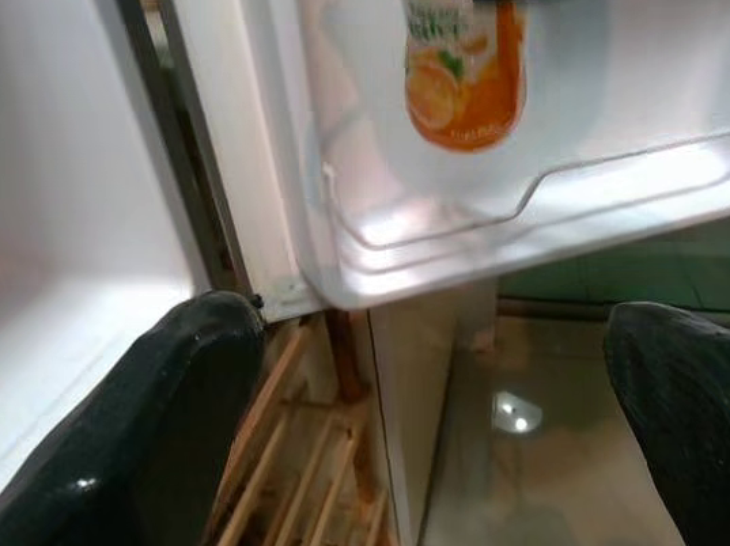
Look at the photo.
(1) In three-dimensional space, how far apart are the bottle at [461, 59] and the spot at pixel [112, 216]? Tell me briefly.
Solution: Just about 230 millimeters.
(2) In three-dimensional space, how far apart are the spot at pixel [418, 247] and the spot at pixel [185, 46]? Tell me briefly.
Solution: Just about 153 millimeters.
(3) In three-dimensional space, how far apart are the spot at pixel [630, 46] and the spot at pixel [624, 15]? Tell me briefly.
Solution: Just about 19 millimeters.
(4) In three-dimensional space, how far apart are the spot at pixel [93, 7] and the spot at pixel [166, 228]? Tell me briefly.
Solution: Just about 125 millimeters.
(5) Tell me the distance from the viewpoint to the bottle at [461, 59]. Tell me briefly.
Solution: It's roughly 242 millimeters from the lens.
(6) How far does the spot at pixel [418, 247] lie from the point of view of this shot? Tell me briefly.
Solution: About 297 millimeters from the camera.
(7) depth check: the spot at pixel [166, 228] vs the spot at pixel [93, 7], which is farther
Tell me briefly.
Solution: The farther one is the spot at pixel [166, 228].
